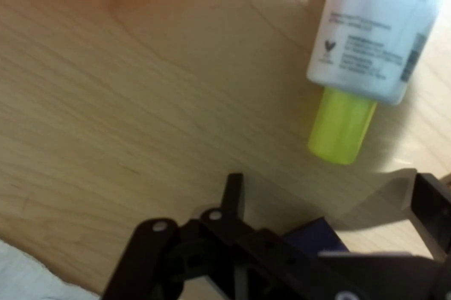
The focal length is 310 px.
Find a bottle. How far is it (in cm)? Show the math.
Location: (373, 34)
Endpoints: (310, 60), (406, 86)
Span in pixels = sqrt((406 - 310)^2 + (86 - 60)^2) = 99 px
Real span ≈ 3.7 cm
Depth = focal length * real span / span in pixels = 310 * 3.7 / 99 = 11.6 cm
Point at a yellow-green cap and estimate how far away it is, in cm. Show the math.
Location: (346, 110)
Endpoints: (330, 161), (351, 94)
Span in pixels = sqrt((351 - 330)^2 + (161 - 94)^2) = 70 px
Real span ≈ 2.8 cm
Depth = focal length * real span / span in pixels = 310 * 2.8 / 70 = 12.4 cm
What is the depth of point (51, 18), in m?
0.12
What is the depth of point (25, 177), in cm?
15.3
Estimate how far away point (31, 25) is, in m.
0.13
